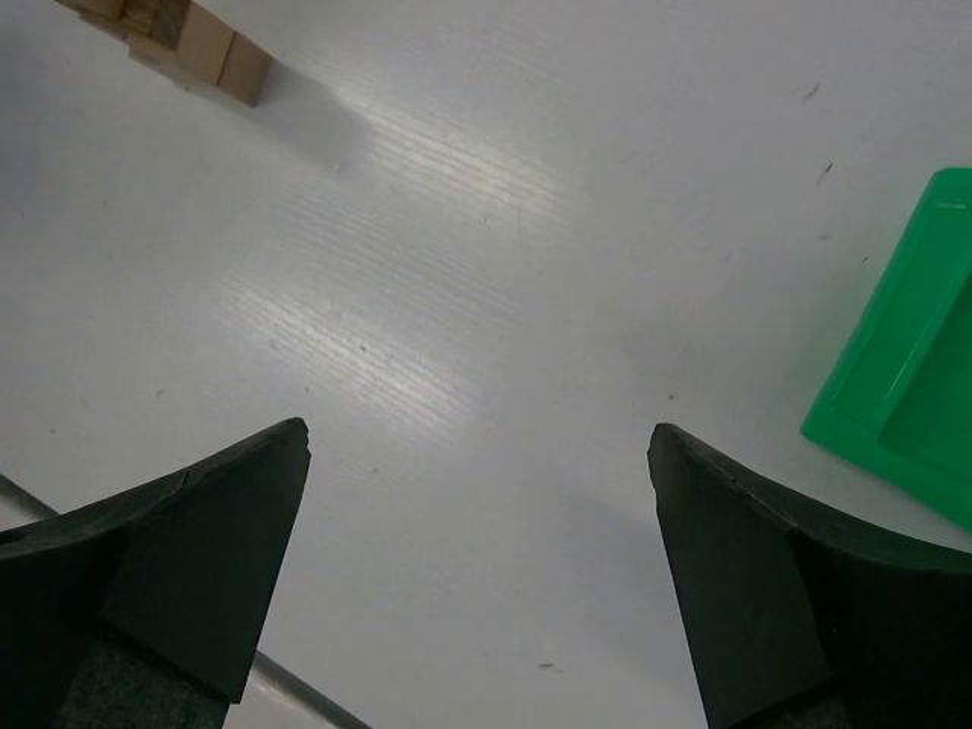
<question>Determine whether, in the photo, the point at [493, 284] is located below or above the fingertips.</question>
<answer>above</answer>
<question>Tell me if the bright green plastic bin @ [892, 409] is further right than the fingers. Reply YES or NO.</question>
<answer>YES</answer>
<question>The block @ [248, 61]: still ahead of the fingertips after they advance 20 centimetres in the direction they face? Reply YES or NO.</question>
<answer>YES</answer>
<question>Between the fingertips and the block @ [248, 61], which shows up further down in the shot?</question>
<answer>the fingertips</answer>
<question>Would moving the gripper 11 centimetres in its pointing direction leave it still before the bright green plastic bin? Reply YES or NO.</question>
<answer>NO</answer>
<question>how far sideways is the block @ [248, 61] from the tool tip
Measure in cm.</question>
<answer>13.0 centimetres to the left</answer>
